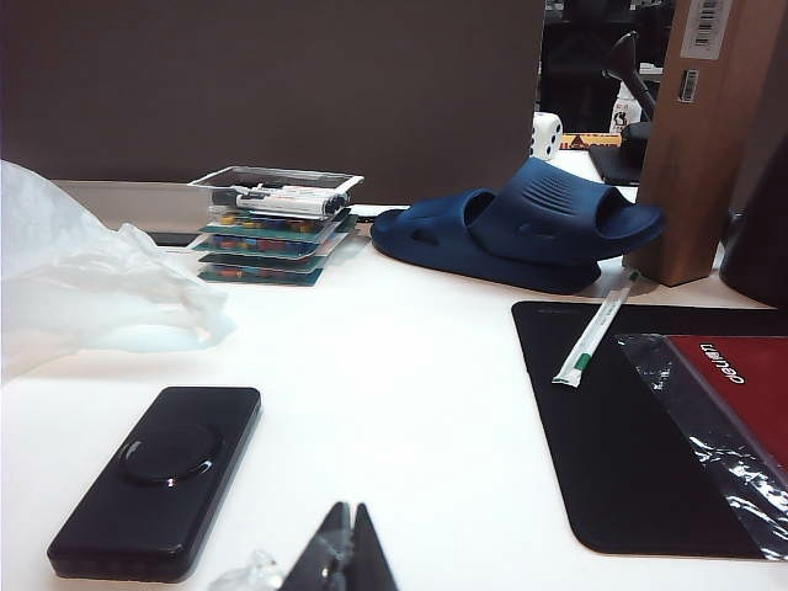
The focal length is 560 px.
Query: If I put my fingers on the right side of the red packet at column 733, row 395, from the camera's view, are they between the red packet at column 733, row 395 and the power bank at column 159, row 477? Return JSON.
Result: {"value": "no"}
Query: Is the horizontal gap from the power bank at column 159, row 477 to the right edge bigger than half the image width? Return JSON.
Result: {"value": "yes"}
